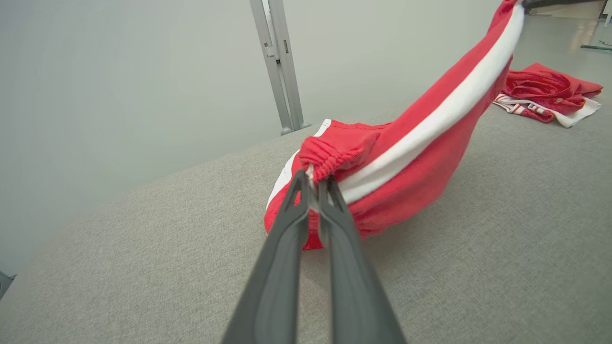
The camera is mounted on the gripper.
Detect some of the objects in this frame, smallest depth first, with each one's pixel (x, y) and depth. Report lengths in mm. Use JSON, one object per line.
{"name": "crumpled red clothing", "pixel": [551, 89], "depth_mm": 368}
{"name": "metal post", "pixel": [266, 39], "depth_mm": 649}
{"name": "metal post", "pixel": [292, 102], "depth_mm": 761}

